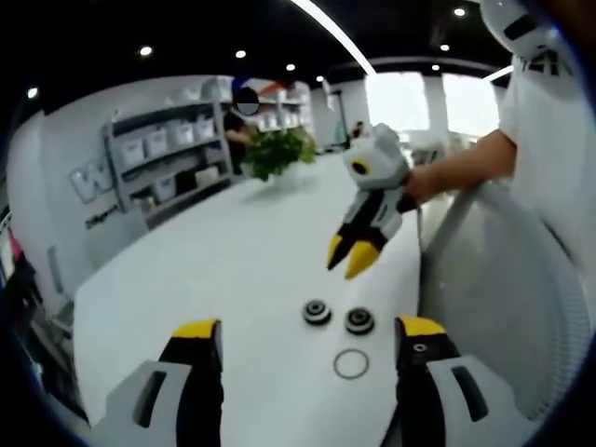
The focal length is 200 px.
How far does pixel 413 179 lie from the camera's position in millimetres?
257

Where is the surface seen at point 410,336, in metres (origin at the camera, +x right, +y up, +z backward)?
(0.054, -0.055, -0.079)

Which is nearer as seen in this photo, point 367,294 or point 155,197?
point 367,294

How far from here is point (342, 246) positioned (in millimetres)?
264

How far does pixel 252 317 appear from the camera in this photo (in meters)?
0.305

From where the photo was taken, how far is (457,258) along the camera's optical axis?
26.1cm

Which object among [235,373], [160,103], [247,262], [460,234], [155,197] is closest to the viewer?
[235,373]

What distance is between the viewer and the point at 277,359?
0.748 ft

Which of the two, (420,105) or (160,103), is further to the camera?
(420,105)

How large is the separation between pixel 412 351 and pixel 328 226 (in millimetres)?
483

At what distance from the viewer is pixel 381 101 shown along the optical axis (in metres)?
3.943

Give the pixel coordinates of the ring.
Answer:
[351, 364]

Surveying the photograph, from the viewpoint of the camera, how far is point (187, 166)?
2363mm

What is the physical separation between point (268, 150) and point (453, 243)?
2.587 feet

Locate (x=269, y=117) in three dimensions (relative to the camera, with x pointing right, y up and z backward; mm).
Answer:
(-638, 2073, -3237)

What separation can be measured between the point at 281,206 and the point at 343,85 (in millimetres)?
5212

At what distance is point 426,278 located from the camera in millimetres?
328

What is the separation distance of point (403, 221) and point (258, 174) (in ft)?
2.265
